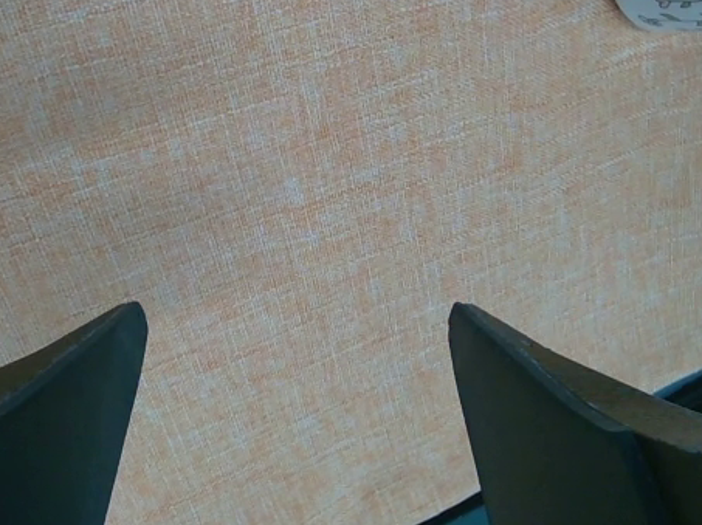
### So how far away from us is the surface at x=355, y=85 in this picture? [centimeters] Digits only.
25

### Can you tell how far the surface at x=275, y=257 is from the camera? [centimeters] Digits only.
26

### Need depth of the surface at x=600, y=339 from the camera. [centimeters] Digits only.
37

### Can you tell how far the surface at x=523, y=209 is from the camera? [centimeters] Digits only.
31

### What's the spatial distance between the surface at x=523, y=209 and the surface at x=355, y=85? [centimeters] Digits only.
11

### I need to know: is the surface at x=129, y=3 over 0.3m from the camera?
no

